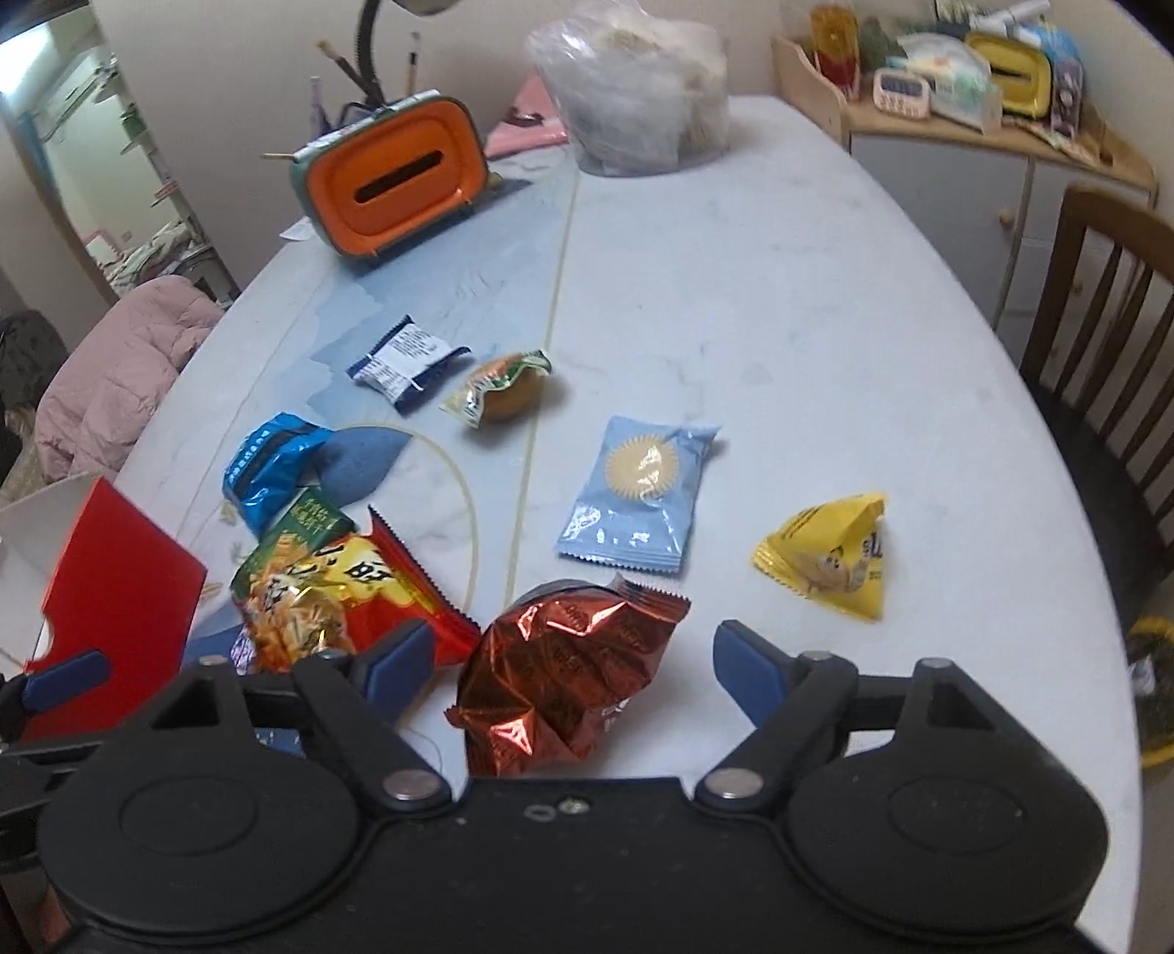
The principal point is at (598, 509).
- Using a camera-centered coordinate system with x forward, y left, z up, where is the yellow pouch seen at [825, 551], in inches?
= [7.6, -3.8, -0.8]
